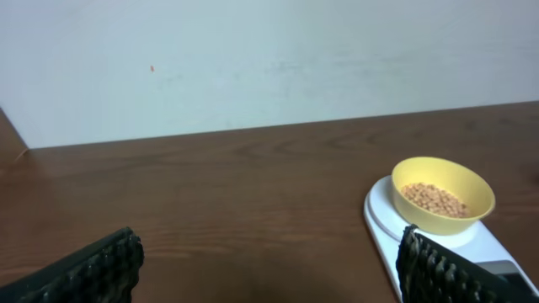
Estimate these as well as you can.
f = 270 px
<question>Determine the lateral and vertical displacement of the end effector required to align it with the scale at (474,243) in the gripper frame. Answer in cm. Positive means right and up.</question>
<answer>26.1, -18.8</answer>
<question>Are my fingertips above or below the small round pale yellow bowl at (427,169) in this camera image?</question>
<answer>below</answer>
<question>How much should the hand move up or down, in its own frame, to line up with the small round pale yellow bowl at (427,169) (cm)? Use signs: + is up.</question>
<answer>-12.9</answer>
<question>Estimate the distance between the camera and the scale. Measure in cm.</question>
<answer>34.9</answer>
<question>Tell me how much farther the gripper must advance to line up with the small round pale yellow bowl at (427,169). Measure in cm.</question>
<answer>28.1</answer>
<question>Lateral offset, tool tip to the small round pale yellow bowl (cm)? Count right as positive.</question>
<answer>23.0</answer>
